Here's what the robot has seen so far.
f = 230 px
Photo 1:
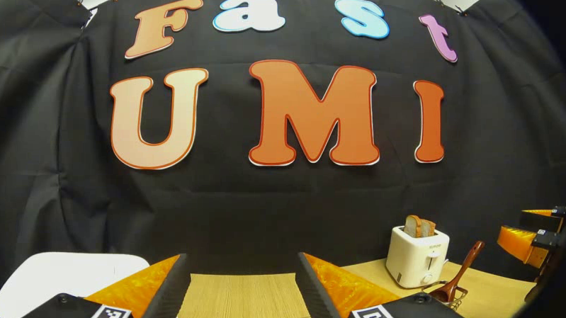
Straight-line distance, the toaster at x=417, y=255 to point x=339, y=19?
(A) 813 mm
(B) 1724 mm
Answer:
(A)
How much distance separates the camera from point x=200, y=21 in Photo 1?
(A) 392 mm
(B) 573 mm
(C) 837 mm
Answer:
(B)
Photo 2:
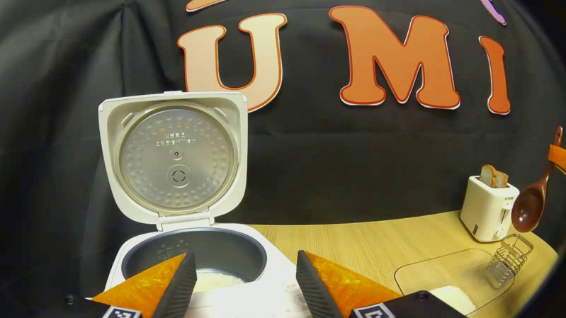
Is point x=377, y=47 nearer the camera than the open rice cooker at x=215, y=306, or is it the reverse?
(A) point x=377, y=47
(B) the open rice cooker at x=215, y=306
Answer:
(B)
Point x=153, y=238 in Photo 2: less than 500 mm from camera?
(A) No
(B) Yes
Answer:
(B)
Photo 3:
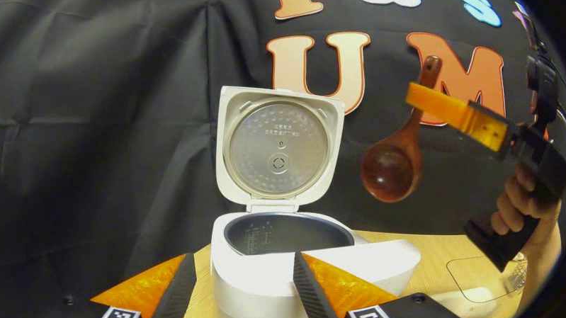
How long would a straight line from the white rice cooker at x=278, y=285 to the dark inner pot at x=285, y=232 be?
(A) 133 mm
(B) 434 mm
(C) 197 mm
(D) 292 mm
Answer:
(D)
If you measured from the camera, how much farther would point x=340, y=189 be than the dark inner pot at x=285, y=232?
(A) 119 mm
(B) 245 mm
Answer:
(B)
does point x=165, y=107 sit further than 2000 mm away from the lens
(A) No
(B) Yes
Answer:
(A)
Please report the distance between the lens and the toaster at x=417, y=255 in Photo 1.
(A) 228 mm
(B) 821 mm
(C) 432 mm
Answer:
(C)
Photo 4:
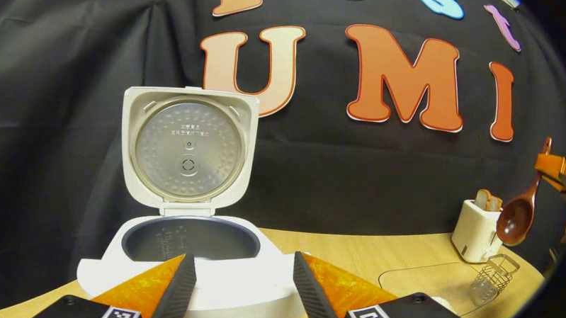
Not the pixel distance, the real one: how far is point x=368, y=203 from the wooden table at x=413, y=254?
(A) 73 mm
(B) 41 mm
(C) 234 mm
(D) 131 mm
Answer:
(C)
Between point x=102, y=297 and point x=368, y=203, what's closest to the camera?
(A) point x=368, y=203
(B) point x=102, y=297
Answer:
(B)
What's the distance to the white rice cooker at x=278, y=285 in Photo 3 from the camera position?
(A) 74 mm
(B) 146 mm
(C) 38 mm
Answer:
(B)
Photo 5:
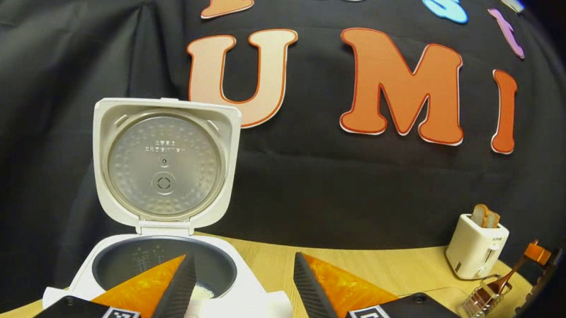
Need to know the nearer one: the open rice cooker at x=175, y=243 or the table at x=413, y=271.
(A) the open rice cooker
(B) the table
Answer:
(A)
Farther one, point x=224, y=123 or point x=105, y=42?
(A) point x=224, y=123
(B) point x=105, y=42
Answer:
(B)
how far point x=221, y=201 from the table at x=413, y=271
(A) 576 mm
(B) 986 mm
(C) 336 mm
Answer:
(A)
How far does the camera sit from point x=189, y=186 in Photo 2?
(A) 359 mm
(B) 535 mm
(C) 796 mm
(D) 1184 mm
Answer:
(A)
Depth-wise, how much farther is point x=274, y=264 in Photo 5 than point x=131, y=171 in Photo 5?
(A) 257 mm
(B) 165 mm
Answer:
(A)
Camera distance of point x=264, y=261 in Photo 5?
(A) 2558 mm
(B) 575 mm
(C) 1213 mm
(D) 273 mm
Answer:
(B)
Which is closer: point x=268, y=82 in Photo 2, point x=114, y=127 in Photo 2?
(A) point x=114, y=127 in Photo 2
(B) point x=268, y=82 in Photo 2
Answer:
(A)
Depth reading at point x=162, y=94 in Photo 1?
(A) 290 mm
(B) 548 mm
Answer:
(B)
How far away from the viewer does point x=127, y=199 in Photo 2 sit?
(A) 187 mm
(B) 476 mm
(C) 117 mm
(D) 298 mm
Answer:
(D)
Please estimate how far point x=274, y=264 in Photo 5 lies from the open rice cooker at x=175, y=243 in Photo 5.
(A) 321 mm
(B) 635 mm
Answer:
(A)
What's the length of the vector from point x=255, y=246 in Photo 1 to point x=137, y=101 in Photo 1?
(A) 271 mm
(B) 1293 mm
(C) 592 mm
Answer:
(C)
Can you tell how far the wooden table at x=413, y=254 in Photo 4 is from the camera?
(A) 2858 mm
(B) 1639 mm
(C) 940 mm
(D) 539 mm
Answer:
(D)
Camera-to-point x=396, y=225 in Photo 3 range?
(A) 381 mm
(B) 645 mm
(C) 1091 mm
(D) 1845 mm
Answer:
(B)
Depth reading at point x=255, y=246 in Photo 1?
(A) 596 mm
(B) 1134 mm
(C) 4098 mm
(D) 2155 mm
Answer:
(A)
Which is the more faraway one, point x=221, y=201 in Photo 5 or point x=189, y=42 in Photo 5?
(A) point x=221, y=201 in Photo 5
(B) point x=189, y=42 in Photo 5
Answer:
(B)
